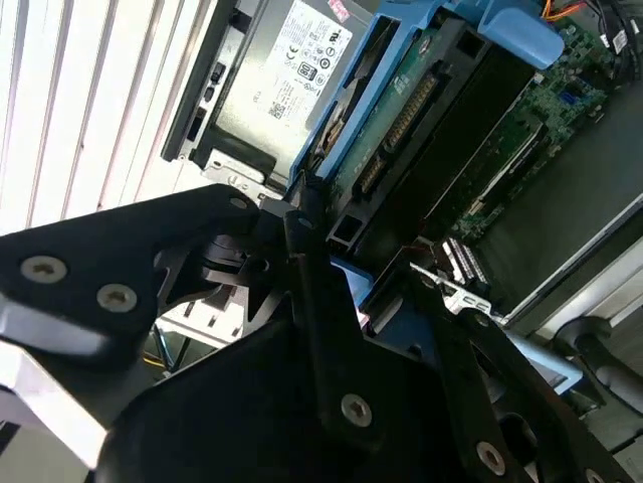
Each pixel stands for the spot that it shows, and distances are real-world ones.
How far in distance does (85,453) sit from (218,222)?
54mm

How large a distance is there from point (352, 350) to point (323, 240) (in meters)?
0.041

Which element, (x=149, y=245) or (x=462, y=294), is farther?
(x=462, y=294)

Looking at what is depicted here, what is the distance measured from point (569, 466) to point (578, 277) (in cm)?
31.3

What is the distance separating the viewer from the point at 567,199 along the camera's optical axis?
1.286 ft

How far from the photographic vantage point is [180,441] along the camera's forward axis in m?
0.055

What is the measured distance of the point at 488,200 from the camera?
0.472 metres

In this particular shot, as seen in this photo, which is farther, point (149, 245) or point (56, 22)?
point (56, 22)

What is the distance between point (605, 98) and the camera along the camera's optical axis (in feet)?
1.334

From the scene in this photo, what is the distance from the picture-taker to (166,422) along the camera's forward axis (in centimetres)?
5.6

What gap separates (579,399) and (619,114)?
6.097 ft

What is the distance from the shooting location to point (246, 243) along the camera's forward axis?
0.108 m

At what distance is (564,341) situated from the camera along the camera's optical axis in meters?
0.611

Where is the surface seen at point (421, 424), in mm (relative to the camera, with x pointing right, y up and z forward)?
(19, -35, 75)

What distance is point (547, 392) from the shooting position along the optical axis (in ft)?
0.317

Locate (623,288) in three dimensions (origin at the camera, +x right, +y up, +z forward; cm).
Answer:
(43.4, -6.9, 56.2)

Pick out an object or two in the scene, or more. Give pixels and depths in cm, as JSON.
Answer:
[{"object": "disk", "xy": [431, 111], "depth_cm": 11.0}]

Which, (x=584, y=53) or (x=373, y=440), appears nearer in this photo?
(x=373, y=440)
